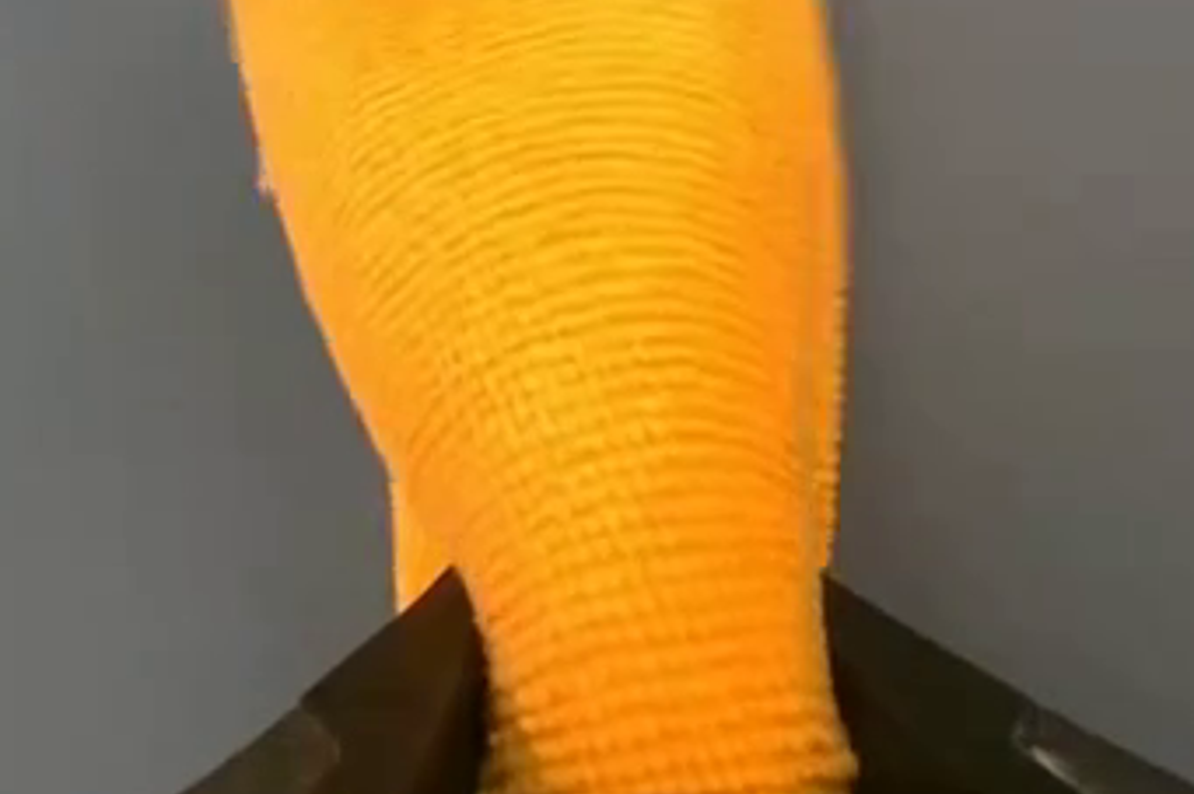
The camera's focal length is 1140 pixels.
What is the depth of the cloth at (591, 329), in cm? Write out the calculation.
True span ≈ 4.9 cm
Edge pixels: (341, 367), (843, 292)
Span in the image = √((843 - 341)² + (367 - 292)²) = 508 px
Depth = focal length × true span / span in the image = 1140 × 4.9 / 508 = 11.0 cm
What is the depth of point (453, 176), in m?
0.103
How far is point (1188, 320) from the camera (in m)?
0.109
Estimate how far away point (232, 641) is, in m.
0.132
